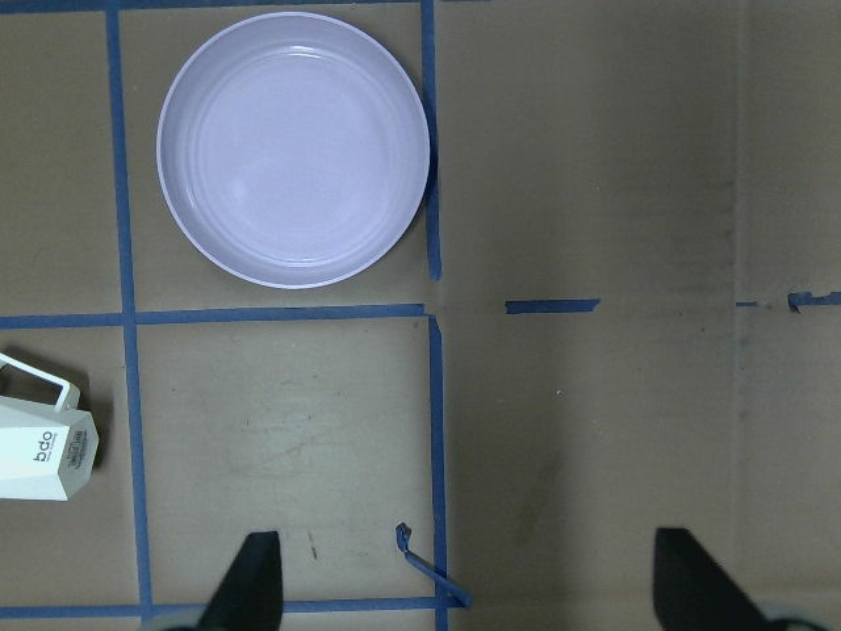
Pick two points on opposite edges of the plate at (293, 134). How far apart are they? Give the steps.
Actual size ≈ 20.0 cm
Opposite edges: (157, 149), (429, 149)
Size in the image = 429 - 157 = 272 px
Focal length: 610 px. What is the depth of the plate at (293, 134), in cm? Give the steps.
Depth = focal length × actual size / size in the image = 610 × 20.0 / 272 = 44.9 cm
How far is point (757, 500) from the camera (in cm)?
49.4
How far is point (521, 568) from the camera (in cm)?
49.6
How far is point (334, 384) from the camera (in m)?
0.484
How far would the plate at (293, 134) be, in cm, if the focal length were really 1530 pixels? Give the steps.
Depth = focal length × actual size / size in the image = 1530 × 20.0 / 272 = 112.5 cm
